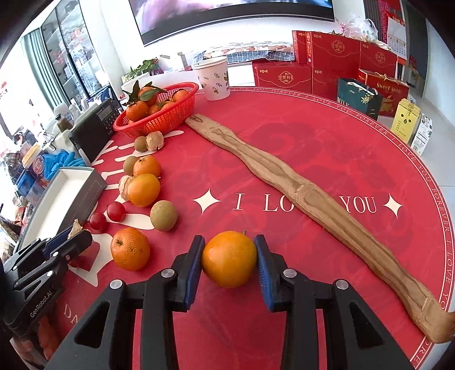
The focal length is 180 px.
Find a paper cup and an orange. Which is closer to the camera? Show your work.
Paper cup: pixel (214, 78), depth ≈ 27.7 cm
Orange: pixel (229, 263), depth ≈ 9.1 cm
Depths: 9.1 < 27.7
Closer to the camera: orange
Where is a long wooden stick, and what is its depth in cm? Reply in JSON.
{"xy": [298, 193], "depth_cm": 14.2}
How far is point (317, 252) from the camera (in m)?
0.117
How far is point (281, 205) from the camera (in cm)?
14.9
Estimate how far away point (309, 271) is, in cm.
11.0
